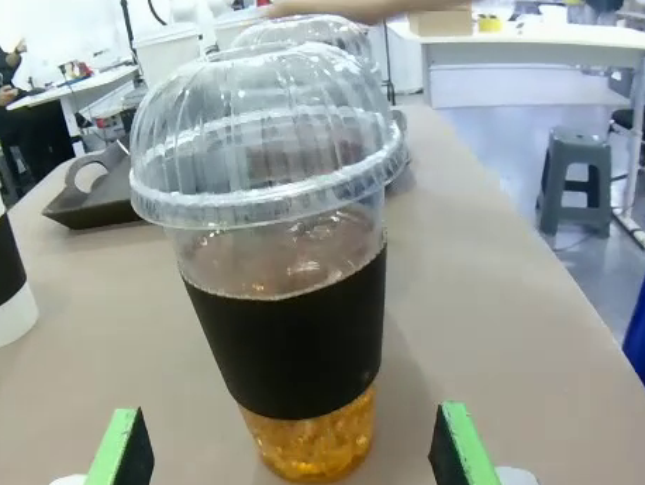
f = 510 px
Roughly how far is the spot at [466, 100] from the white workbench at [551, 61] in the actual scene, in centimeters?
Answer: Approximately 265.3 cm
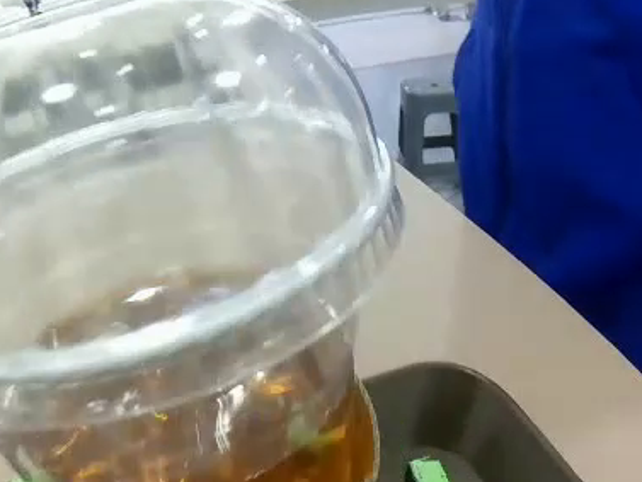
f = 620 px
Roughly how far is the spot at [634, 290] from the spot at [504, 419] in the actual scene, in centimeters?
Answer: Approximately 24.4 cm
